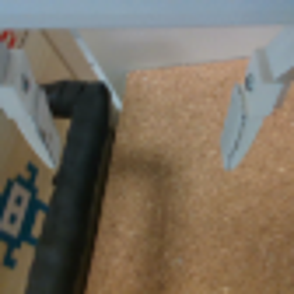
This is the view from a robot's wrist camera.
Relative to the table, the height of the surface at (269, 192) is 0 in.
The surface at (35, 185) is 4 in above the table.
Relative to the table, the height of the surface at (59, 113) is 6 in.
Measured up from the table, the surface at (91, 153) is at 6 in.
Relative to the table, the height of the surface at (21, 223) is 4 in.
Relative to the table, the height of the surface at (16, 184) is 5 in.
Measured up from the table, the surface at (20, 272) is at 3 in.
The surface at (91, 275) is 0 in above the table.
